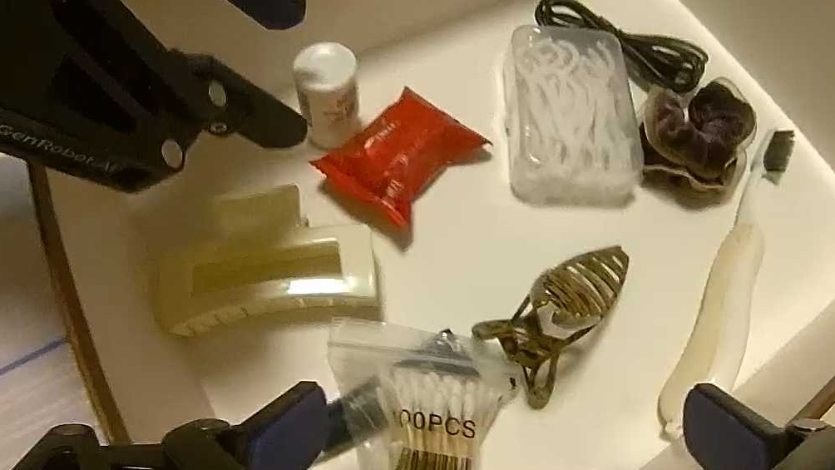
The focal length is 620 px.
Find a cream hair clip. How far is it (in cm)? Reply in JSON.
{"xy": [267, 279], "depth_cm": 22.3}
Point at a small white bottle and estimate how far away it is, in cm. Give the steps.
Position in the image: (325, 91)
Edge pixels: (299, 102), (358, 89)
Size in the image = √((358 - 299)² + (102 - 89)²) = 60 px
Real size ≈ 2.5 cm
Depth = focal length · real size / size in the image = 620 · 2.5 / 60 = 25.8 cm
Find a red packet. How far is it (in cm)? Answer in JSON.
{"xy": [396, 154], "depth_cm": 25.6}
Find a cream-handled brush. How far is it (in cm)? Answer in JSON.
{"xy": [720, 312], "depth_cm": 25.8}
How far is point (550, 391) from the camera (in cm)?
23.4
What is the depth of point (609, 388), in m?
0.241
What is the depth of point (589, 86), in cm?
27.5
